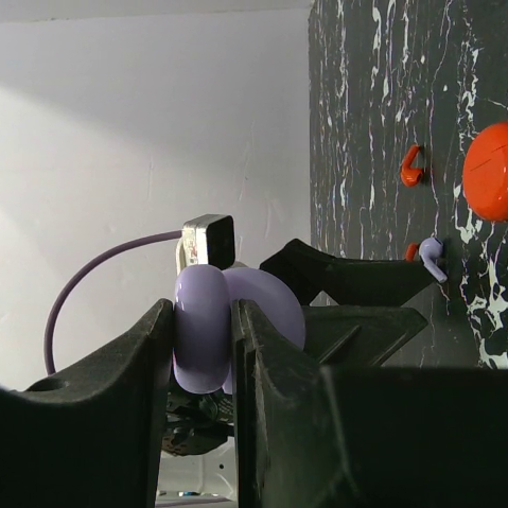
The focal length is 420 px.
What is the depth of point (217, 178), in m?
0.856
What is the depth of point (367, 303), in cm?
33.5
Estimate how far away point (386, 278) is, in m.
0.320
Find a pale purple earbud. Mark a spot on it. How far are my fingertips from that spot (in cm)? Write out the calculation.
Where the fingertips would meet: pixel (203, 305), depth ≈ 14.9 cm
Pale purple earbud: pixel (432, 246), depth ≈ 29.6 cm
Ahead = object depth - fingertip depth = 29.6 - 14.9 = 14.7 cm
Right of the fingertips ≈ 15.5 cm
Down from the fingertips ≈ -2.5 cm
Total distance = √(ahead² + right² + down²) = √(14.7² + 15.5² + (-2.5)²) = 21.5 cm
